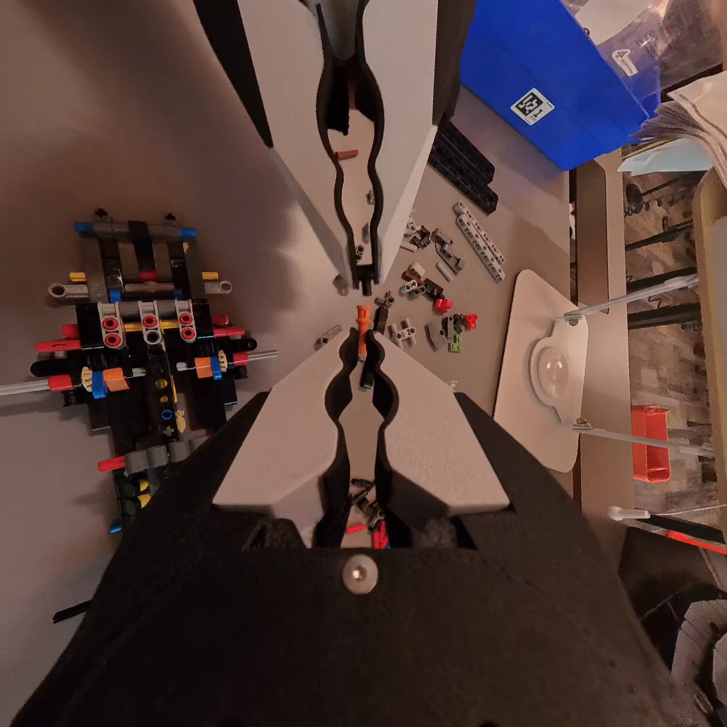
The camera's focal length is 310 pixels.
Of the spot at pixel <97, 599> and the spot at pixel <483, 98>, which lies nearer to the camera?
Answer:
the spot at pixel <97, 599>
Which is closer: the spot at pixel <120, 681>, the spot at pixel <286, 196>?
Answer:
the spot at pixel <120, 681>
Let me know the depth of the spot at pixel <137, 512>. Give it in centimeters.
Answer:
15cm
Does the spot at pixel <197, 68> or the spot at pixel <568, 613> sit farther from the camera?
Answer:
the spot at pixel <197, 68>
The spot at pixel <483, 98> and the spot at pixel <137, 512>: distance, in centimeters?
Answer:
50cm
